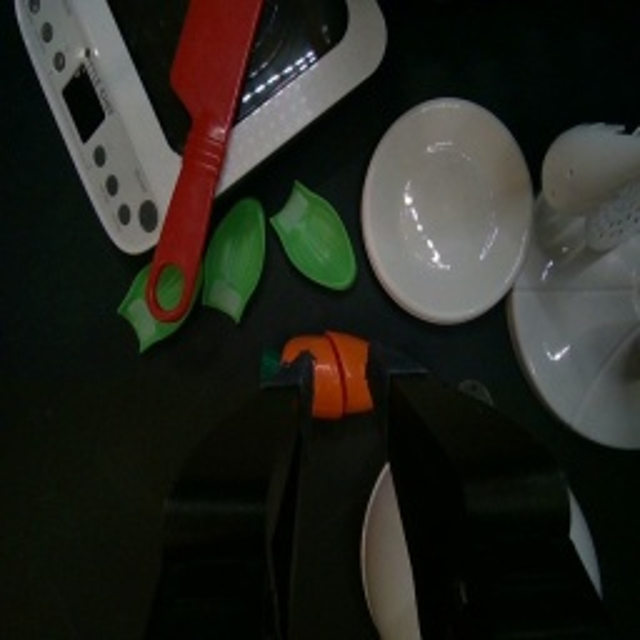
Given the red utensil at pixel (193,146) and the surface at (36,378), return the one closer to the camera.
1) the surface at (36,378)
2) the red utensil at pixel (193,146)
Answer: 2)
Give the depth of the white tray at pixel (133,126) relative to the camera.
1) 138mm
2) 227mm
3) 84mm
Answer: 2)
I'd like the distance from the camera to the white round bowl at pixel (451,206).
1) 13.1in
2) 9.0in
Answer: 2)
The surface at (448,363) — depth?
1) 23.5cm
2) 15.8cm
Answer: 1)
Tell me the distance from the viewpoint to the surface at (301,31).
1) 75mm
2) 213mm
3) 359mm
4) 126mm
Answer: 2)
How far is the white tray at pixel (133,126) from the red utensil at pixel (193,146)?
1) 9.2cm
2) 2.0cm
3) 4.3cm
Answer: 3)
